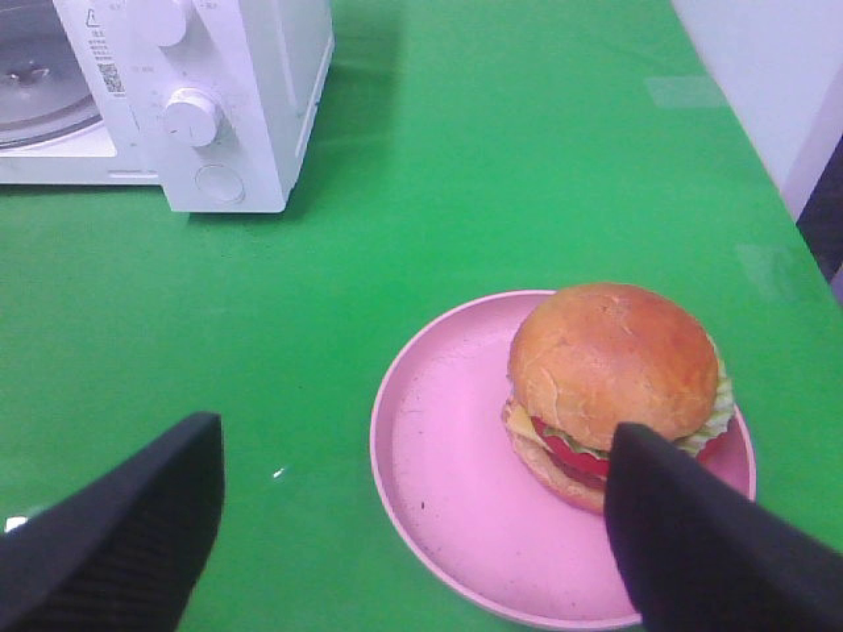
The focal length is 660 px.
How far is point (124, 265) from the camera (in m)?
0.509
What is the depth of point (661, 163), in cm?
56.0
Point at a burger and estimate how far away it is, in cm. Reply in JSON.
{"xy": [613, 375], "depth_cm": 31.2}
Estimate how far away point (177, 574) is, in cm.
9.3
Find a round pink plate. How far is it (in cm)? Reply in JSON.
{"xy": [448, 489], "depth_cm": 36.8}
